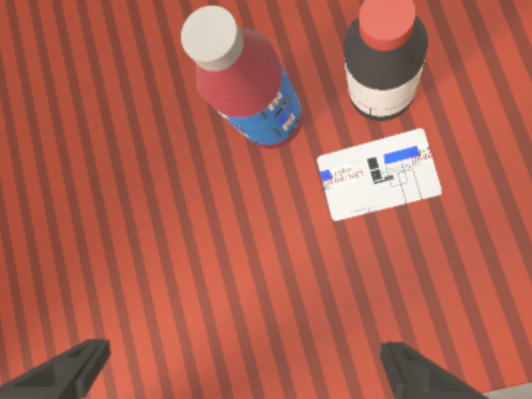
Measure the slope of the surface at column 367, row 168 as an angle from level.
0°.
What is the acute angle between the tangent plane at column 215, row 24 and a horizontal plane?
0°.
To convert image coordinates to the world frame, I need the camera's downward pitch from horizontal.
76°.
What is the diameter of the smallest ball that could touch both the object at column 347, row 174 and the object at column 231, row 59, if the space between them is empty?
2.6 centimetres.
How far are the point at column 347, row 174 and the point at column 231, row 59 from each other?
15.9 centimetres.
